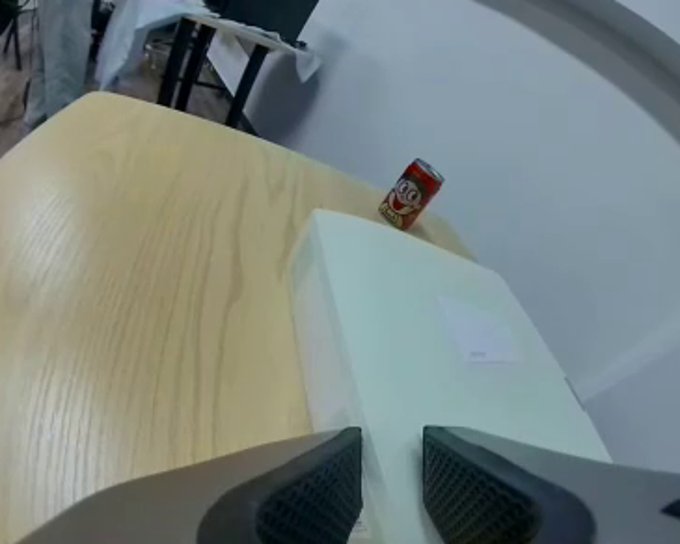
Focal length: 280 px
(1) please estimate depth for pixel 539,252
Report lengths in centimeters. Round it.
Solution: ~75 cm.
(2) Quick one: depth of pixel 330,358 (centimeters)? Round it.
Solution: ~14 cm.
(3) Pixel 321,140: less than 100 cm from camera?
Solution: No.
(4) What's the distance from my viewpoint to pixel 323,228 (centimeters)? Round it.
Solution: ~18 cm.
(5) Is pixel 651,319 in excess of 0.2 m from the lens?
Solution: Yes.
